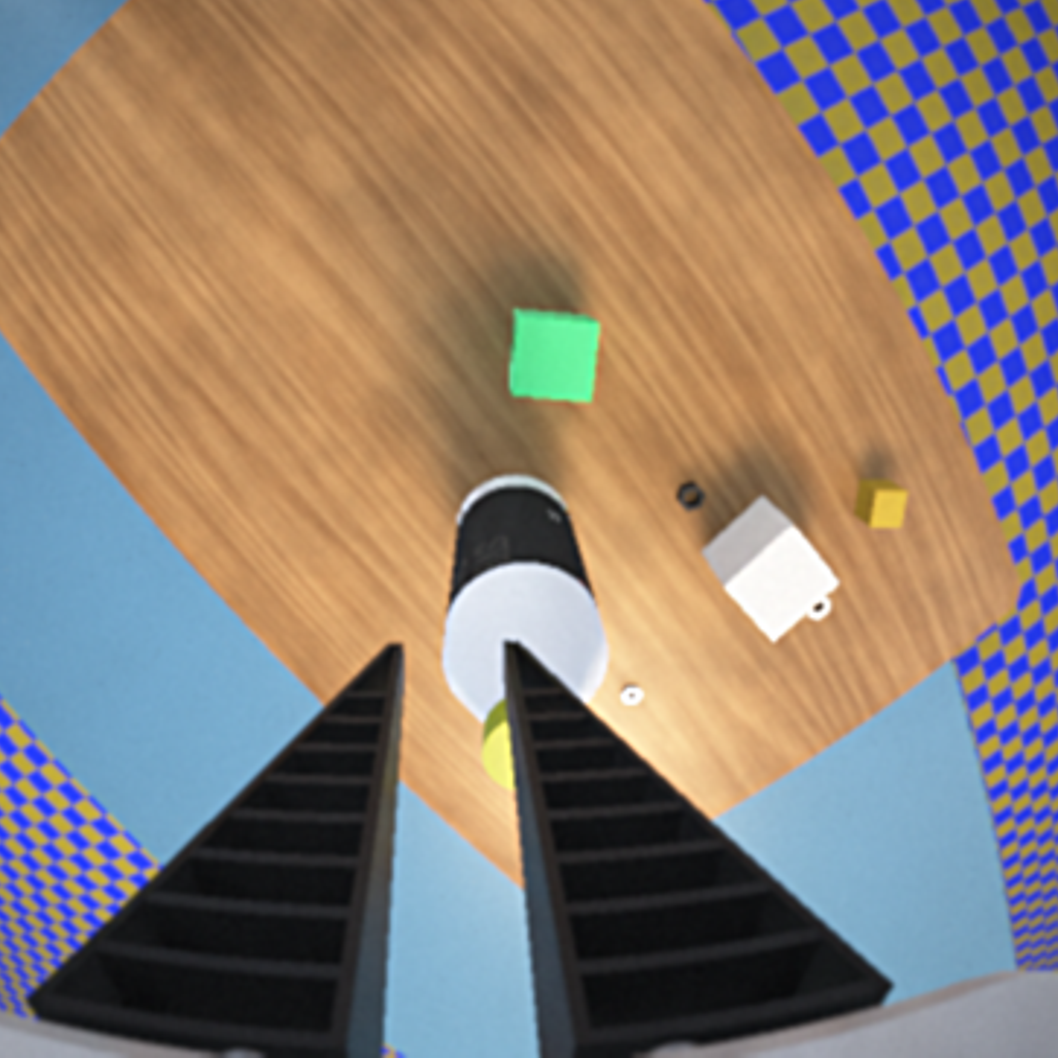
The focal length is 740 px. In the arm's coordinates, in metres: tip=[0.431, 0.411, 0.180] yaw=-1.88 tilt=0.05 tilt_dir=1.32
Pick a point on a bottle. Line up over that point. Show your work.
Bottle: pixel (517, 601)
Spot straight below the gripper: (473, 414)
Error right in the picture ≈ 0.017 m
Error up in the picture ≈ -0.034 m
Picture right, in the arm's axes = (cos(yaw), sin(yaw)) = (cos(-1.88), sin(-1.88)) = (-0.304, -0.953)
Picture up, in the arm's axes = (-sin(yaw), cos(yaw)) = (0.953, -0.304)
Move = error right × picture right + error up × picture up = 0.017 × (-0.304, -0.953) + (-0.034) × (0.953, -0.304) = (-0.038, -0.006) m
Goal = tip + move = (0.431, 0.411) + (-0.038, -0.006) = (0.393, 0.405) m
Length of the move = √((-0.038)² + (-0.006)²) = 0.038 m
Lined up before the move (within 0.02 m)? 0.038 ≥ 0.02, so no
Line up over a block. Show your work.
Block: pixel (552, 357)
Spot straight below the gripper: (473, 414)
Error right in the picture ≈ 0.035 m
Error up in the picture ≈ 0.034 m
Picture right, in the arm's axes = (cos(yaw), sin(yaw)) = (cos(-1.88), sin(-1.88)) = (-0.304, -0.953)
Picture up, in the arm's axes = (-sin(yaw), cos(yaw)) = (0.953, -0.304)
Move = error right × picture right + error up × picture up = 0.035 × (-0.304, -0.953) + 0.034 × (0.953, -0.304) = (0.022, -0.044) m
Goal = tip + move = (0.431, 0.411) + (0.022, -0.044) = (0.453, 0.367) m
Length of the move = √(0.022² + (-0.044)²) = 0.049 m
Lined up before the move (within 0.02 m)? 0.049 ≥ 0.02, so no
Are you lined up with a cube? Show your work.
Cube: pixel (767, 566)
Spot straight below the gripper: (473, 414)
Error right in the picture ≈ 0.143 m
Error up in the picture ≈ -0.063 m
Picture right, in the arm's axes = (cos(yaw), sin(yaw)) = (cos(-1.88), sin(-1.88)) = (-0.304, -0.953)
Picture up, in the arm's axes = (-sin(yaw), cos(yaw)) = (0.953, -0.304)
Move = error right × picture right + error up × picture up = 0.143 × (-0.304, -0.953) + (-0.063) × (0.953, -0.304) = (-0.104, -0.117) m
Goal = tip + move = (0.431, 0.411) + (-0.104, -0.117) = (0.327, 0.294) m
Length of the move = √((-0.104)² + (-0.117)²) = 0.157 m
Lined up (within 0.02 m)? 0.157 ≥ 0.02, so no
